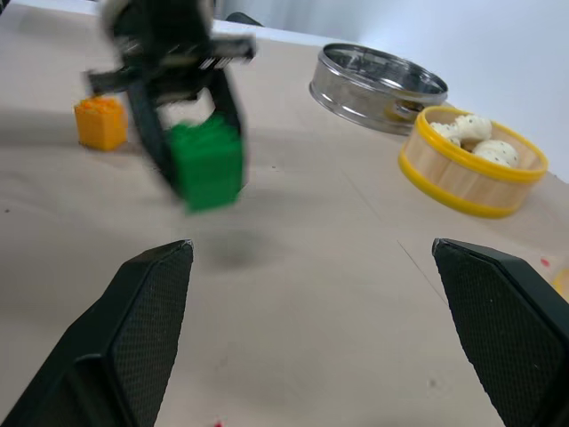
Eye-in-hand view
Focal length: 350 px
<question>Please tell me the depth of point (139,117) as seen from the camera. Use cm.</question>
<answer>18.3</answer>
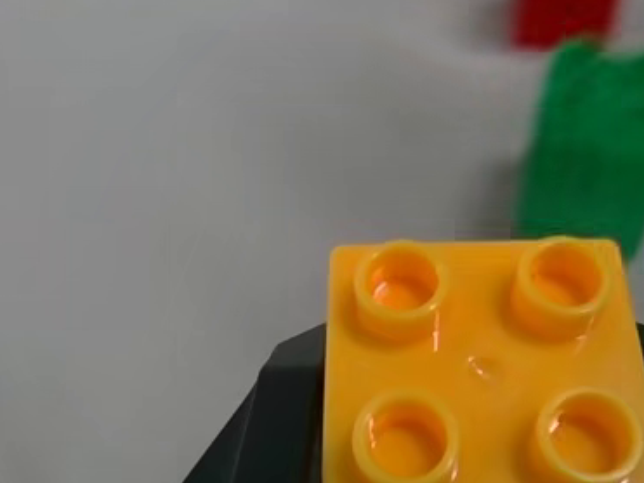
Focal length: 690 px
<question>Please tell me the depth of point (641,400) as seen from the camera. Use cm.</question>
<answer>6.6</answer>
